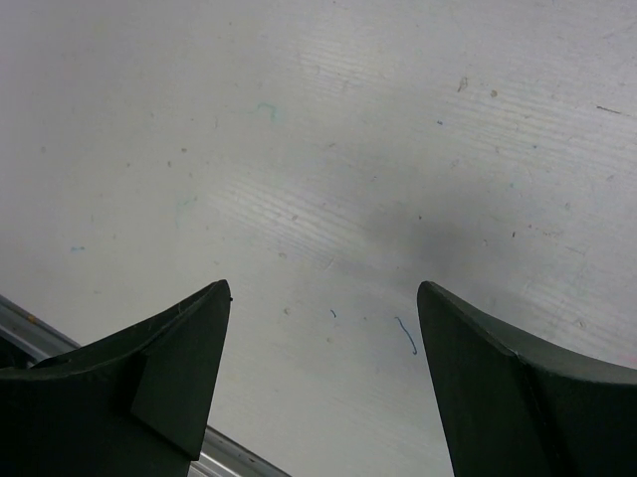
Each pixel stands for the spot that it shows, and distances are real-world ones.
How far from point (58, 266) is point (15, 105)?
12.8cm

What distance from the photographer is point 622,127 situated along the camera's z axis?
0.168 m

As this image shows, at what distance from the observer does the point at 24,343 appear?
1.122 feet

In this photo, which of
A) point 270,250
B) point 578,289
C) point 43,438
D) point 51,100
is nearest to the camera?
point 43,438

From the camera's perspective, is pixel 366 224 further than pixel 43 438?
Yes

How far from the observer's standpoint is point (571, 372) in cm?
6.5

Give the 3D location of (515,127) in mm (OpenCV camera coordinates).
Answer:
(88, -55, 182)

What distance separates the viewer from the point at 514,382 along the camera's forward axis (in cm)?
7.4

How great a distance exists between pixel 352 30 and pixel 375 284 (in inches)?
5.33

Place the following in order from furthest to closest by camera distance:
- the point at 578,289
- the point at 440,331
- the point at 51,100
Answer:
the point at 51,100, the point at 578,289, the point at 440,331

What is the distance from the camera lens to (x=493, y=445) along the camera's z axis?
0.084 meters

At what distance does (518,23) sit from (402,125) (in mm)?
66

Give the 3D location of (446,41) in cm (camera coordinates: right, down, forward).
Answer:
(5.7, -9.8, 18.6)

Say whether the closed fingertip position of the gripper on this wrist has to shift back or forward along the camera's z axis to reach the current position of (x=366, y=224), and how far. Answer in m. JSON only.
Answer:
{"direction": "forward", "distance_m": 0.067}

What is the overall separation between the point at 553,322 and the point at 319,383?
0.450 feet

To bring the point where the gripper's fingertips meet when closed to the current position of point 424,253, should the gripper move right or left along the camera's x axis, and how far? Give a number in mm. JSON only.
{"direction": "right", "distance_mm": 53}

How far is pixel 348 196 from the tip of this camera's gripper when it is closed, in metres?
0.082

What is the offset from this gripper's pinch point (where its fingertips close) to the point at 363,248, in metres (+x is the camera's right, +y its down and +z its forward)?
(0.022, -0.016, 0.070)

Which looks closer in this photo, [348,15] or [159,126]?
[348,15]

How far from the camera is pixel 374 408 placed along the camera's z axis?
0.771ft

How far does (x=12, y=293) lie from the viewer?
34.3 cm

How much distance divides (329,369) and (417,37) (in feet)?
0.625

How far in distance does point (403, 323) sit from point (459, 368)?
116 mm

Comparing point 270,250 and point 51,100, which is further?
point 51,100

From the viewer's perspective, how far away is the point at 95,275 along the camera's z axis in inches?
11.84

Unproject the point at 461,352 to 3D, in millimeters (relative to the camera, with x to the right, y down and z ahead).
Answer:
(36, 28, 103)

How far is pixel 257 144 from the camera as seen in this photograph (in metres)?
0.231
